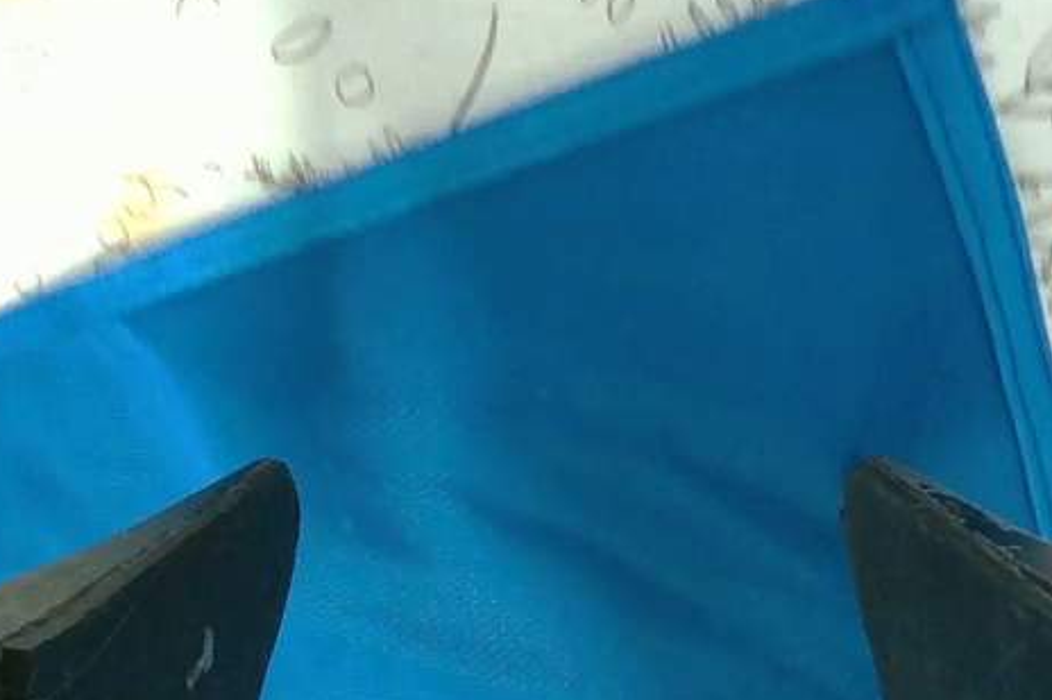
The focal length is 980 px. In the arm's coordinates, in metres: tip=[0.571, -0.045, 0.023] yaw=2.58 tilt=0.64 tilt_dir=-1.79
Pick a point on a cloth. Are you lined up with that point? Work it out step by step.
Cloth: pixel (567, 340)
Spot straight below the gripper: (592, 442)
Offset right in the picture ≈ -0.004 m
Offset up in the picture ≈ 0.018 m
Picture right, in the arm's axes = (cos(yaw), sin(yaw)) = (cos(2.58), sin(2.58)) = (-0.846, 0.533)
Picture up, in the arm's axes = (-sin(yaw), cos(yaw)) = (-0.533, -0.846)
Move = offset right * picture right + offset up * picture up = -0.004 * (-0.846, 0.533) + 0.018 * (-0.533, -0.846) = (-0.006, -0.017) m
Target = tip + move = (0.571, -0.045) + (-0.006, -0.017) = (0.565, -0.062) m
Length of the move = sqrt((-0.006)^2 + (-0.017)^2) = 0.018 m
Lined up (within 0.02 m)? 0.018 < 0.02, so yes
